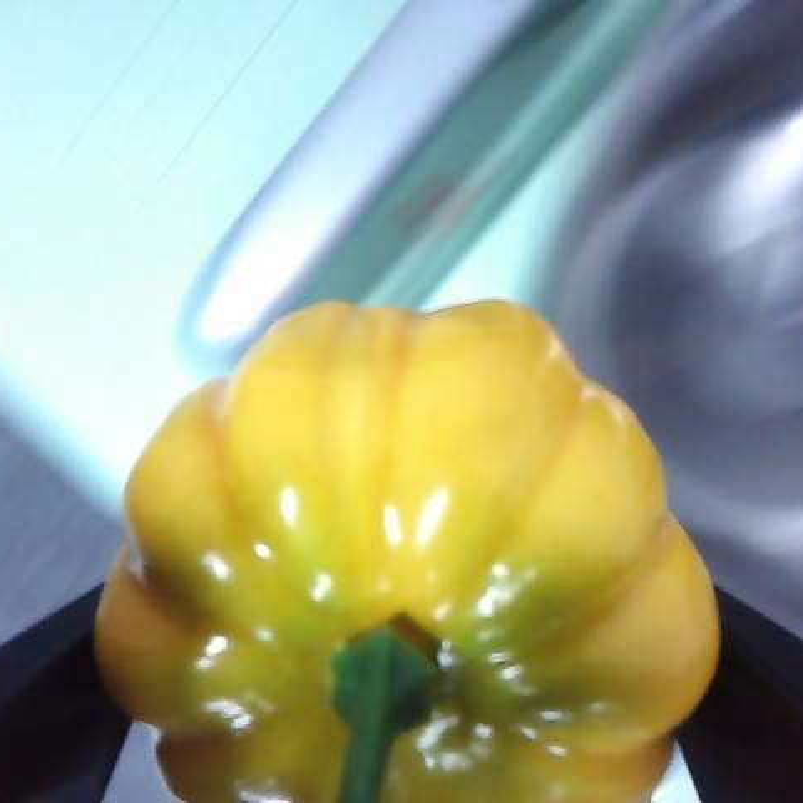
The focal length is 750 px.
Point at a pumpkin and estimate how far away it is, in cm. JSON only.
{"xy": [410, 554], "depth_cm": 8.1}
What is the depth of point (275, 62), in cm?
19.4
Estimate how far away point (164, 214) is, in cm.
20.3
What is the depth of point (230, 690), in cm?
8.7
